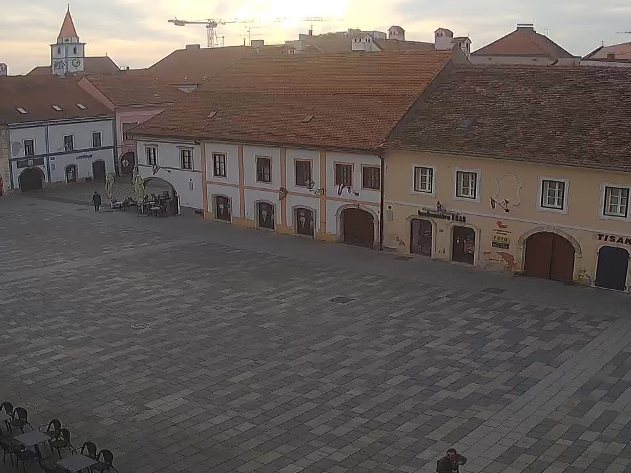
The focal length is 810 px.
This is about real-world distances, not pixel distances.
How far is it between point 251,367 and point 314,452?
5.74 meters

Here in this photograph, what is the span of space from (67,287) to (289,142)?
42.2 feet

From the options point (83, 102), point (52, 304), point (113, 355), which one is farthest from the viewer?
point (83, 102)

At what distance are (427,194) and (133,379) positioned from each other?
1692 centimetres

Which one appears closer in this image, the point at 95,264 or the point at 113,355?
the point at 113,355

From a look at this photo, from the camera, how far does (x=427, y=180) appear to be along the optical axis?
35.9 metres

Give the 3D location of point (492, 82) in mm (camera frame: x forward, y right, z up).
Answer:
(37142, 8243, 7171)

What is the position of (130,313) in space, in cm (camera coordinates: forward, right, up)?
(3000, -672, -282)

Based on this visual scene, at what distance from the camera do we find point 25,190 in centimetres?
5951

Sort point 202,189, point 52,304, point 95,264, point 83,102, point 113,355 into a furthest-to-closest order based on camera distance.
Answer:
point 83,102, point 202,189, point 95,264, point 52,304, point 113,355

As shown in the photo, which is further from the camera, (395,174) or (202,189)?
(202,189)

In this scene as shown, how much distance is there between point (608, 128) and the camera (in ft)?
103

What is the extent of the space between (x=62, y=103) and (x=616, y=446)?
5301cm

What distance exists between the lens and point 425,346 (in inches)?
1015

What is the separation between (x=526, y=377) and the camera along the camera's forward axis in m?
23.2

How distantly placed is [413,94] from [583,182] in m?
10.6

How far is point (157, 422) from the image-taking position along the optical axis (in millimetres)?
21147

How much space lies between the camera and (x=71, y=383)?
23.9 meters

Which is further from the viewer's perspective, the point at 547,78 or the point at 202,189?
the point at 202,189

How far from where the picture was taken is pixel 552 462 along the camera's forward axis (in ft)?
60.5

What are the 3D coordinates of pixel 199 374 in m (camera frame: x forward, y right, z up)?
(24.11, -3.39, -4.07)

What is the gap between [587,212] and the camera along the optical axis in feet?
102

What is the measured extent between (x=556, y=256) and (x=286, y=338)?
12.5 meters
